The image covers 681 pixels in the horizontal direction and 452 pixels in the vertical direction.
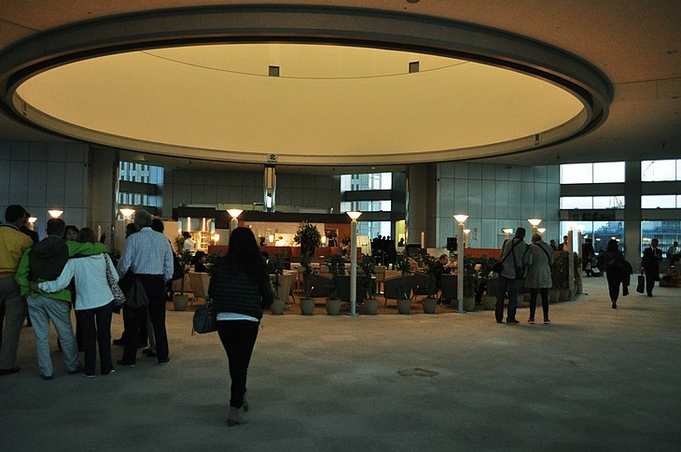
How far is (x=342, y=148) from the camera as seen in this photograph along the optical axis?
959 inches

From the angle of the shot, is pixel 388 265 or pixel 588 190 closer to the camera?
pixel 388 265

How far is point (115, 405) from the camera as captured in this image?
4.73 meters

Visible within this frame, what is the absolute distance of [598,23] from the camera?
9480 mm

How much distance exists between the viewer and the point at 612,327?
31.4 ft

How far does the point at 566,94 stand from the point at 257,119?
1030cm

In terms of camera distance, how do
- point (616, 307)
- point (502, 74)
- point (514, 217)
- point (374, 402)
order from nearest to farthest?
1. point (374, 402)
2. point (616, 307)
3. point (502, 74)
4. point (514, 217)

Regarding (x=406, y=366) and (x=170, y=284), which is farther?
(x=170, y=284)

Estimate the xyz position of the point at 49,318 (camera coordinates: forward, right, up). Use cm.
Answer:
(592, -290, -93)

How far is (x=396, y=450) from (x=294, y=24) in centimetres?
704

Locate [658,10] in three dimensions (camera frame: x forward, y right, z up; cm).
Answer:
(894, 479, 324)

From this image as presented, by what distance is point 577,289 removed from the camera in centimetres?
1572

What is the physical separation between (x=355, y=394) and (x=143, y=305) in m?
2.65

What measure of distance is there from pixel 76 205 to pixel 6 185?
2530mm

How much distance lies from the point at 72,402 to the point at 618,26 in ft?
30.9

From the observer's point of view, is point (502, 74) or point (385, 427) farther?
point (502, 74)

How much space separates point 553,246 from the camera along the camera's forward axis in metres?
18.3

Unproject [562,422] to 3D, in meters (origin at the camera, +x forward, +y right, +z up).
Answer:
(4.43, 1.67, -1.47)

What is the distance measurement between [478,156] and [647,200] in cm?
1209

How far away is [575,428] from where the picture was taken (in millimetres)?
4290

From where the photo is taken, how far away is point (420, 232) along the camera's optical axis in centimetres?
2709

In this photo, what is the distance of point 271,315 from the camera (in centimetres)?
1078

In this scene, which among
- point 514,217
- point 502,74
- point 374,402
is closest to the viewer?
point 374,402
